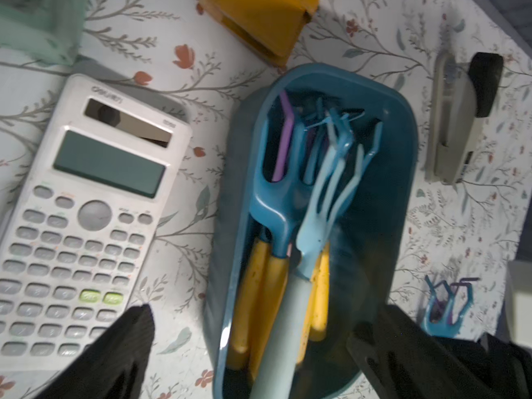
How far to the side of the end effector does the cream stapler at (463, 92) lie?
1) left by 23.5cm
2) right by 23.5cm
Answer:
2) right by 23.5cm
In this wrist-cam shot, should you move up or down to point straight at the cream stapler?
1) up
2) down
Answer:
1) up
How far is the cream stapler beyond where the jaws currently end, along the gripper axis?
1) 25.4cm
2) 14.1cm
Answer:
1) 25.4cm
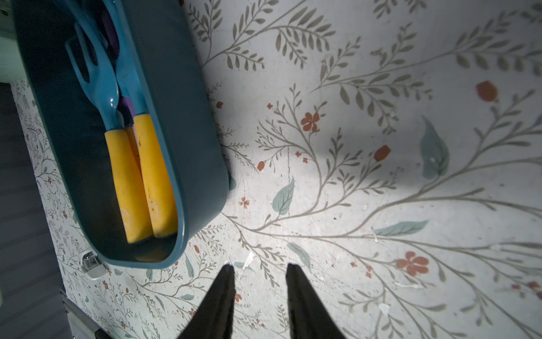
How far to the side of the end effector does the yellow handle at (127, 178) lie?
1) right by 13.6cm
2) left by 13.6cm
Answer:
2) left by 13.6cm
How far is the yellow handle at (127, 178) beyond where the jaws currently end, along the gripper axis?
1) 36.2cm
2) 19.1cm
3) 68.7cm
4) 10.0cm
Answer:
4) 10.0cm
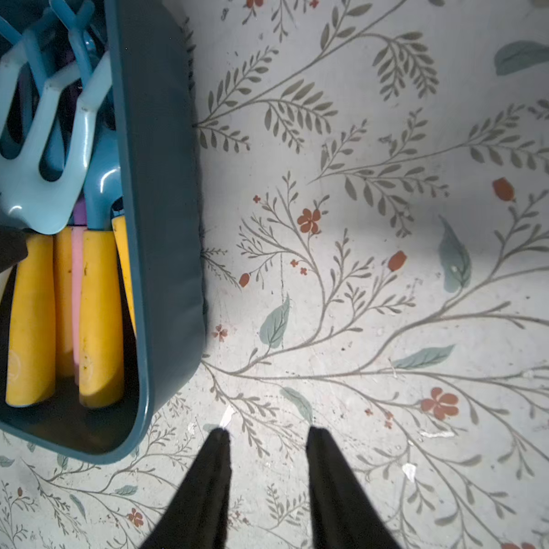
How far to the side of the end effector does the yellow handle at (34, 311) lie?
1) left by 15.0cm
2) right by 15.0cm
Answer:
1) left by 15.0cm
How far is the yellow handle at (34, 311) beyond where the jaws currently end, along the gripper axis?
1) 21.1cm
2) 9.7cm
3) 100.0cm
4) 45.9cm
Answer:
2) 9.7cm
